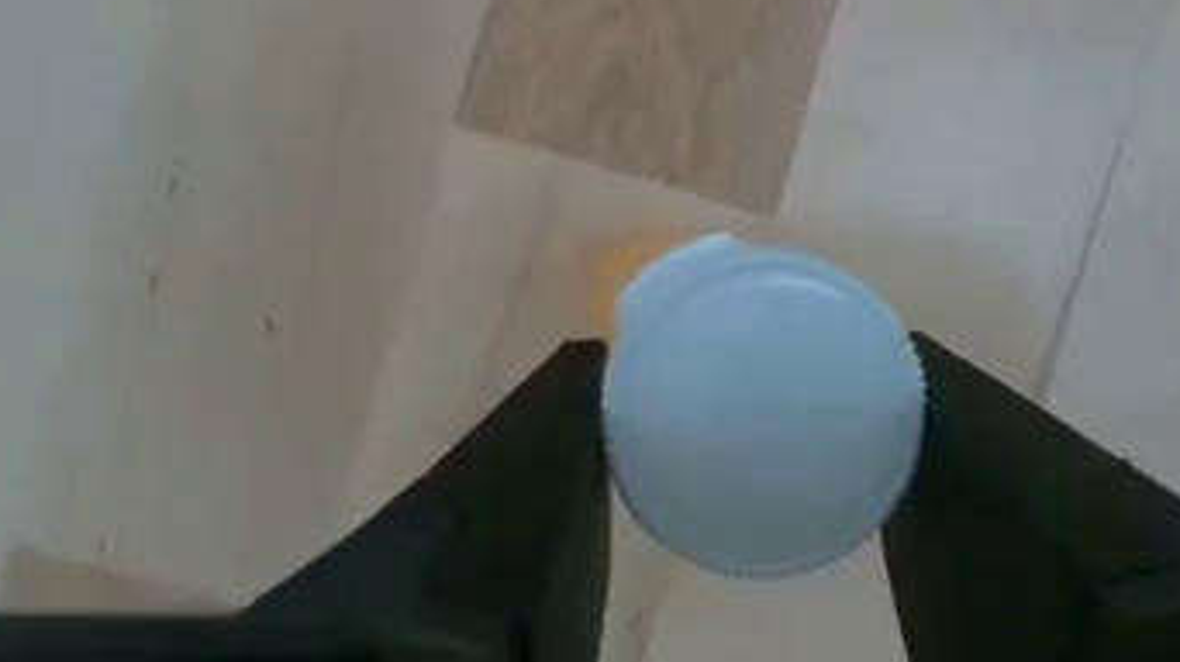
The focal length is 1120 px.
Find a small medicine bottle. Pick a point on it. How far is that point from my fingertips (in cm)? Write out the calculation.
Where the fingertips would meet: pixel (702, 376), depth ≈ 10.9 cm
Small medicine bottle: pixel (764, 408), depth ≈ 8.8 cm
Forward = object depth − fingertip depth = 8.8 − 10.9 = -2.1 cm
Right of the fingertips ≈ 0.3 cm
Down from the fingertips ≈ -0.1 cm
Total distance = √(forward² + right² + down²) = √((-2.1)² + 0.3² + (-0.1)²) = 2.1 cm
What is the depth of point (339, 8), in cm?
15.5
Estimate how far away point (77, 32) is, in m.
0.155
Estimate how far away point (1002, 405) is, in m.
0.086
